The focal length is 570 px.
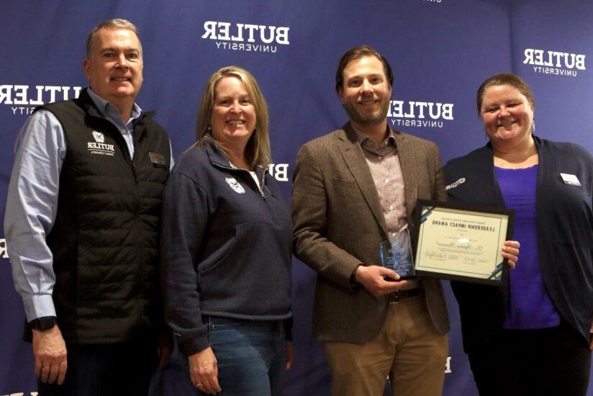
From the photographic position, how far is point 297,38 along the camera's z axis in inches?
105

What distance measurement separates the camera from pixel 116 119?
1779 millimetres

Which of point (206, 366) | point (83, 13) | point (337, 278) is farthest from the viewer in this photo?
point (83, 13)

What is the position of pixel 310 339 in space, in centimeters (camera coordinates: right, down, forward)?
(6, 64, 259)

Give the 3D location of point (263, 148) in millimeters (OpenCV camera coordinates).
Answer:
(-113, -166, 1936)

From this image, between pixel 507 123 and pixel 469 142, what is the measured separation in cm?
75

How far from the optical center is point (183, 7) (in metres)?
2.51

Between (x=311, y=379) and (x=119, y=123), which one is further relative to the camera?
(x=311, y=379)

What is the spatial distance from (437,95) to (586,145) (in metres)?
0.90

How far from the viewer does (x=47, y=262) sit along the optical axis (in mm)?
1518

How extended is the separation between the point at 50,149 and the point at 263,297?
736 mm

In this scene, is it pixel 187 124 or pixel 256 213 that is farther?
pixel 187 124

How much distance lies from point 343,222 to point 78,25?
1.40 m

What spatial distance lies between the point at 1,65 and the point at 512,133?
2.01 meters

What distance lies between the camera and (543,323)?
1.98 m

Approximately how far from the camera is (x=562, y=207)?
204cm

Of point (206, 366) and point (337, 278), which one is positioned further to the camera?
point (337, 278)

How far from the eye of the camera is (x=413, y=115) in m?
2.82

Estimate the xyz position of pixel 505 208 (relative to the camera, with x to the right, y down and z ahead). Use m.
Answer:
(0.71, 0.04, 1.96)

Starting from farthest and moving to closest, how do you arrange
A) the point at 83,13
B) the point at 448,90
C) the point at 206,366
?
the point at 448,90 > the point at 83,13 > the point at 206,366

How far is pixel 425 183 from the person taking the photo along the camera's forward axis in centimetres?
206

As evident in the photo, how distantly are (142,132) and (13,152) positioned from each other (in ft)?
2.57

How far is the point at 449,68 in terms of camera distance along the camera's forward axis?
289 centimetres
